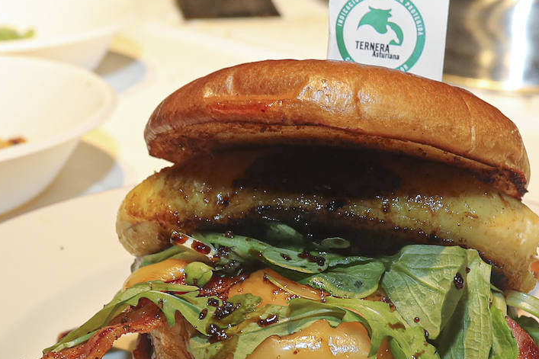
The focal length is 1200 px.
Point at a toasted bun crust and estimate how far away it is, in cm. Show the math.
Location: (341, 117)
Endpoints: (165, 101), (519, 133)
Apparent size = sqrt((519 - 165)^2 + (133 - 101)^2) = 355 px
Physical size ≈ 10.1 cm
Distance from the camera = focal length * physical size / apparent size = 1200 * 10.1 / 355 = 34.1 cm
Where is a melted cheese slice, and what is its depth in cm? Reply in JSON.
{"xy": [283, 347], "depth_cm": 34.6}
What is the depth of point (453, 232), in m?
0.370
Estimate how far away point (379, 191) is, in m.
0.373
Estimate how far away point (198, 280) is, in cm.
36.8
